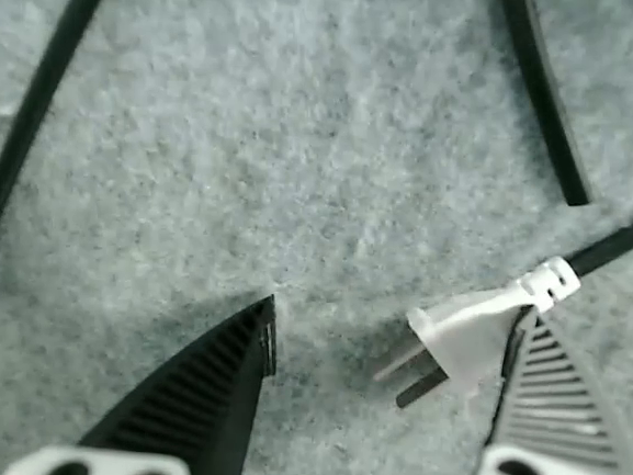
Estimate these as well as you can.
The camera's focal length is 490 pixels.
Question: Guess how far the white plug at <463, 335> is from the lens.
A. 0.112 metres
B. 0.189 metres
Answer: A.

Question: Can you tell how far the spot at <173, 203> is from the camera?
A. 0.117 metres
B. 0.042 metres
C. 0.070 metres
Answer: A.

Question: What's the distance to the spot at <578, 17> from the camera position?
A. 0.067 metres
B. 0.097 metres
Answer: B.

Question: Say whether the spot at <48, 282> sits closer to the lens than the spot at <353, 70> does.
A. No
B. Yes
Answer: A.

Question: How far back from the lens is the spot at <546, 216>?
A. 0.112 metres
B. 0.054 metres
Answer: A.

Question: What depth would a depth sensor at the camera report for the spot at <125, 249>?
A. 0.270 metres
B. 1.302 metres
C. 0.593 metres
D. 0.123 metres
Answer: D.

Question: Find the real distance, not the image one, between the white plug at <463, 335> and the spot at <578, 17>.
A. 0.010 metres
B. 0.019 metres
C. 0.068 metres
D. 0.036 metres
Answer: C.

Question: Checking: how far is the spot at <80, 26> from the spot at <546, 216>?
A. 0.055 metres
B. 0.109 metres
Answer: B.

